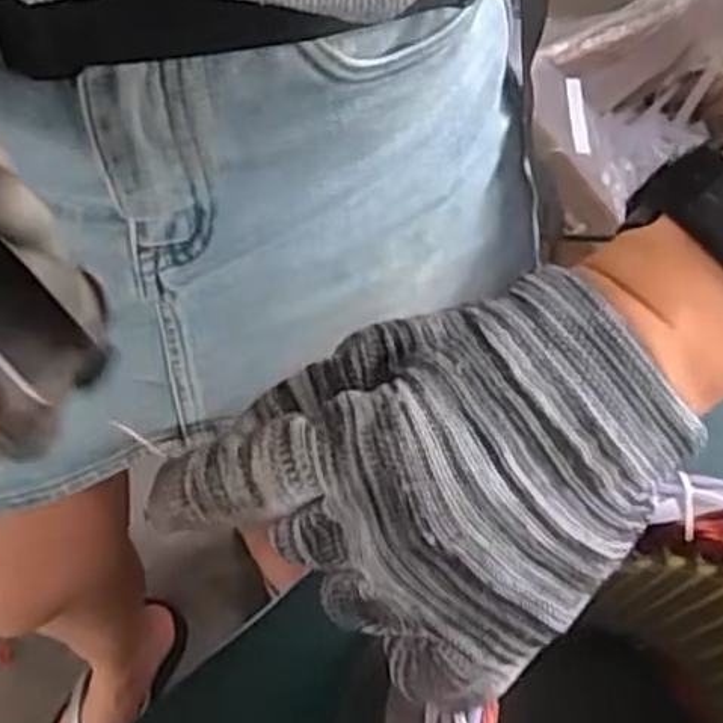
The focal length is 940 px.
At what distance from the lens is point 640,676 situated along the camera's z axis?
1.284ft

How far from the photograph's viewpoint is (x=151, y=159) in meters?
0.331

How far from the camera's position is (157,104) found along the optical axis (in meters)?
0.317

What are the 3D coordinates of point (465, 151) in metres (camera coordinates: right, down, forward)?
(0.048, -0.098, 0.432)

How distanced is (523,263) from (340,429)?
351 millimetres

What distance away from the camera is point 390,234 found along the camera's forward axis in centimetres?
43.5

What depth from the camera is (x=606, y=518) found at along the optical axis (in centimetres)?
23.4

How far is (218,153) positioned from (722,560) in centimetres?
21.7

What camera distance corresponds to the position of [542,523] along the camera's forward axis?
0.221m

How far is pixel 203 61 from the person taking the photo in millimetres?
316

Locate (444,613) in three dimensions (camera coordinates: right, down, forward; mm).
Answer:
(19, 59, 225)

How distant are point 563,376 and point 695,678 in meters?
0.209

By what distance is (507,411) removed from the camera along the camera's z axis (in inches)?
8.72

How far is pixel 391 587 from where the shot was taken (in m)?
0.225

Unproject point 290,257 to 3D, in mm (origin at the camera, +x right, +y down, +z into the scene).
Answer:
(-32, -47, 416)
